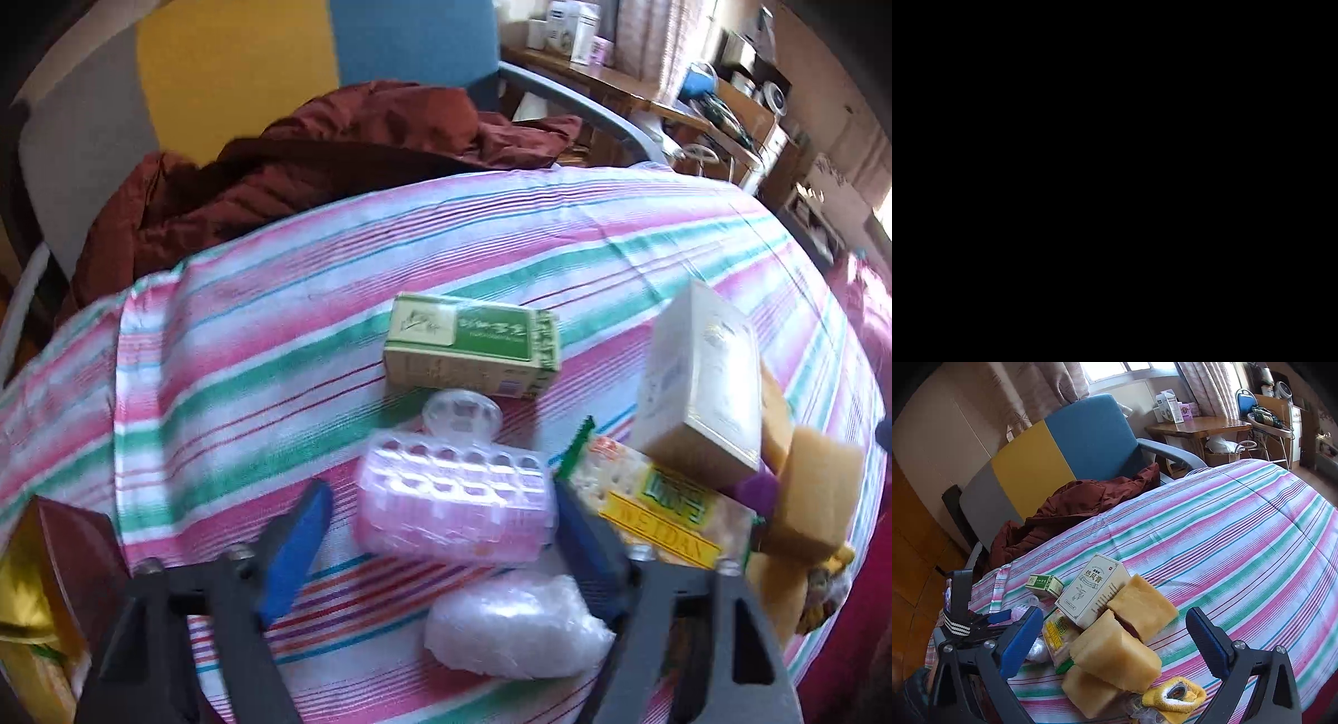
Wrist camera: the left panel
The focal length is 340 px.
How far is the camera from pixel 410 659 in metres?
0.10

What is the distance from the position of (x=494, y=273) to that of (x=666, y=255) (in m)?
0.16

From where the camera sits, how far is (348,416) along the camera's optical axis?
148 millimetres

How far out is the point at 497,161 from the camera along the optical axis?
0.28 meters

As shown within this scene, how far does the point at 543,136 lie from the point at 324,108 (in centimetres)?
26.2

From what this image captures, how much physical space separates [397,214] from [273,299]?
10.0 cm

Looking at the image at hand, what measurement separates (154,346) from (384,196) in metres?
0.19

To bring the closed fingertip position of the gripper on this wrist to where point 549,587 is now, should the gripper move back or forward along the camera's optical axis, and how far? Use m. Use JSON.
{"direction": "back", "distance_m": 0.038}

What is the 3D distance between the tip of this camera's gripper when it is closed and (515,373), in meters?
0.05

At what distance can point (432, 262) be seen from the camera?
0.624 feet

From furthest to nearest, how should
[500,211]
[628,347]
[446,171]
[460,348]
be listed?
[446,171], [500,211], [628,347], [460,348]

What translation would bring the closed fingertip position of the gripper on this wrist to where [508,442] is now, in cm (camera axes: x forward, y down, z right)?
(1.7, -1.1, 3.1)

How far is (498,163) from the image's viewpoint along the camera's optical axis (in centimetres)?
27.8

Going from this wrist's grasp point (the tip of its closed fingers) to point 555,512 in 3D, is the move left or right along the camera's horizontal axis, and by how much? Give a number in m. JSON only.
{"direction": "right", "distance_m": 0.038}

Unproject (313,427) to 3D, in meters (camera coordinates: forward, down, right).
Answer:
(0.145, 0.017, -0.056)

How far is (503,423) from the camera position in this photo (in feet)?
0.50

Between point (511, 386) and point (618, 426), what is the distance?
0.204 ft

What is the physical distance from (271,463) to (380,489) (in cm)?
6.4

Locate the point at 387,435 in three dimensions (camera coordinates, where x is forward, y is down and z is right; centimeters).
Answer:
(12.0, 1.7, -1.8)

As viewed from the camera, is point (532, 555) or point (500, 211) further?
point (500, 211)

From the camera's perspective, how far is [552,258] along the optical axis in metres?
0.20

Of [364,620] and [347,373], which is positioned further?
[347,373]

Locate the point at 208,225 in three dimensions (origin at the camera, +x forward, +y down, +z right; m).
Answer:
(0.229, -0.146, -0.205)

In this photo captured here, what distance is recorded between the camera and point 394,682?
0.10 m

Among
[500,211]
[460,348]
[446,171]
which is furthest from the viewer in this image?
[446,171]

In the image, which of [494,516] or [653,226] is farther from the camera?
[653,226]

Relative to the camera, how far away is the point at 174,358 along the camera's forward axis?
159mm
